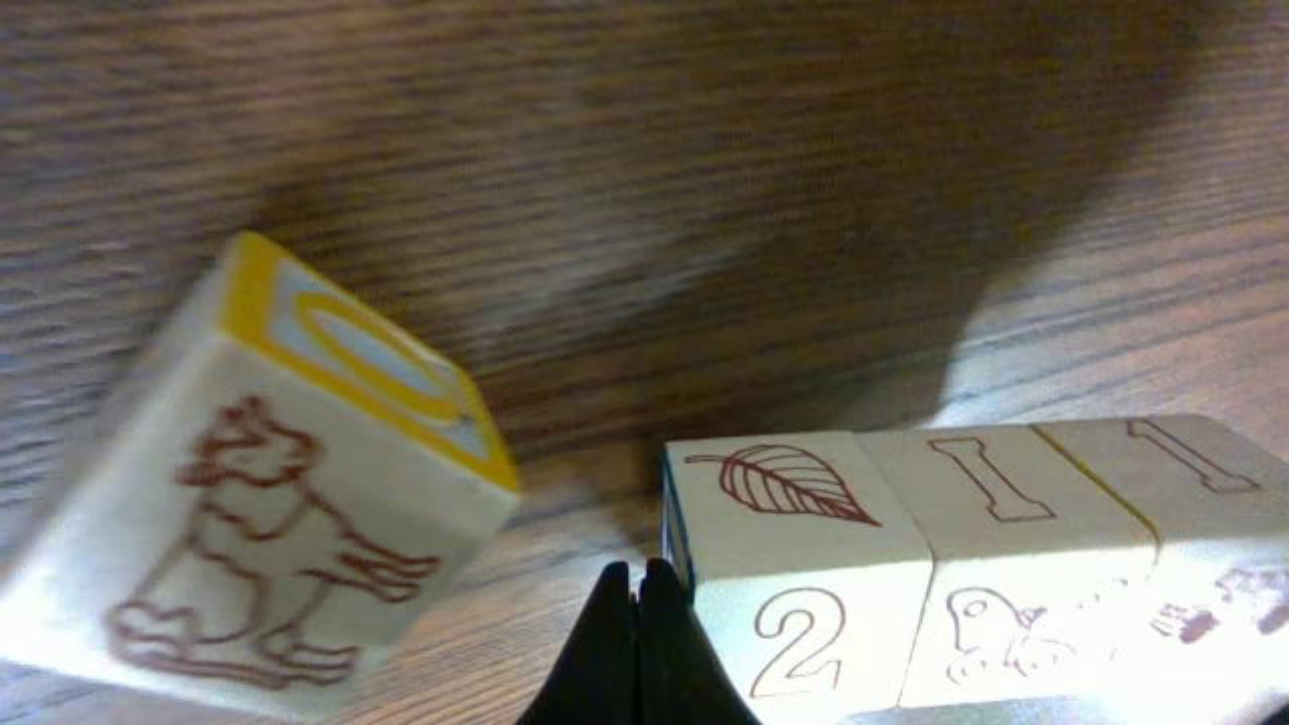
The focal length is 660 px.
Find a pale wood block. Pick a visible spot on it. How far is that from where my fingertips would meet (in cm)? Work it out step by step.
Where the fingertips would meet: at (640, 595), depth ≈ 9.5 cm
Pale wood block: at (794, 544), depth ≈ 8.0 cm
Ahead = object depth - fingertip depth = 8.0 - 9.5 = -1.5 cm
Right of the fingertips ≈ 1.9 cm
Down from the fingertips ≈ -1.2 cm
Total distance = sqrt(ahead^2 + right^2 + down^2) = sqrt((-1.5)^2 + 1.9^2 + (-1.2)^2) = 2.7 cm
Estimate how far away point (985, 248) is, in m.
0.118
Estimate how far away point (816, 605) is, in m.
0.079
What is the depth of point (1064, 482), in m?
0.091
